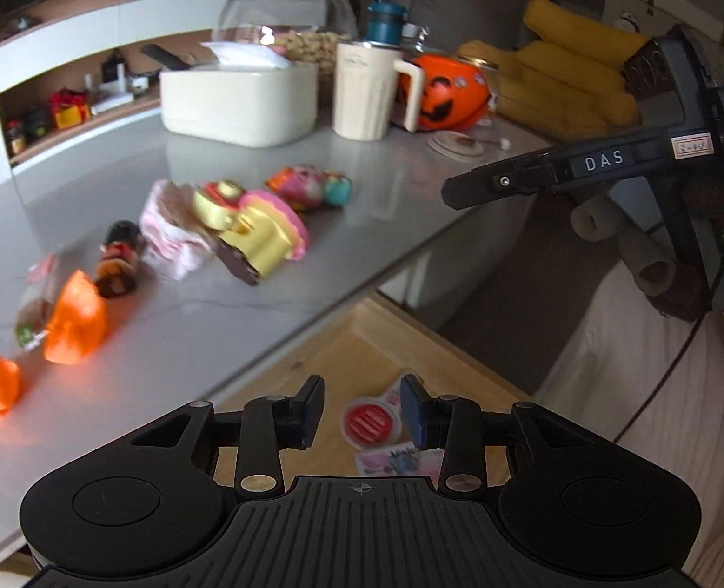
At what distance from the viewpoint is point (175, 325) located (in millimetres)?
169

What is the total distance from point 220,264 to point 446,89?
39.8 cm

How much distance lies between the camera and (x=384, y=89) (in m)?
0.355

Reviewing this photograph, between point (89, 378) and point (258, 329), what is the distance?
101 mm

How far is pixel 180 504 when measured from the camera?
48 mm

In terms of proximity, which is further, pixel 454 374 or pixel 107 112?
pixel 107 112

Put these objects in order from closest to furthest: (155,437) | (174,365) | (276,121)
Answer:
1. (155,437)
2. (174,365)
3. (276,121)

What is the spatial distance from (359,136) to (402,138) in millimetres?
64

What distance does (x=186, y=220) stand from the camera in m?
0.192

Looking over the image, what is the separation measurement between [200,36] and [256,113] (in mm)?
1381

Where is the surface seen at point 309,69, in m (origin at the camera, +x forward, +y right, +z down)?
(0.317, -0.058, -0.246)

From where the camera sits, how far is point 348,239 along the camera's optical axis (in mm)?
245

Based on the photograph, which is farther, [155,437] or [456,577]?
[155,437]

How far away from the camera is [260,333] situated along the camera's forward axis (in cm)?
17.5

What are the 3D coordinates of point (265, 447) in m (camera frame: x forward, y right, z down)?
(0.072, -0.023, 0.036)

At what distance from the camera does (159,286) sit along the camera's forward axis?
18.7 centimetres

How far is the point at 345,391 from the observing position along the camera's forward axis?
338 mm

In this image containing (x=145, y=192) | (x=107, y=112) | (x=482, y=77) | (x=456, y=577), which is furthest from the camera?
(x=107, y=112)

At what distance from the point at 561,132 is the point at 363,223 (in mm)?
969

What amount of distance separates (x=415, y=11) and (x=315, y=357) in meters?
2.561

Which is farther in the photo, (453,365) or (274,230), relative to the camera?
(453,365)

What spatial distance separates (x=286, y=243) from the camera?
0.191 m

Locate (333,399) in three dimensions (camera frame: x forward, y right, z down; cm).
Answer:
(33.0, -2.8, 10.4)
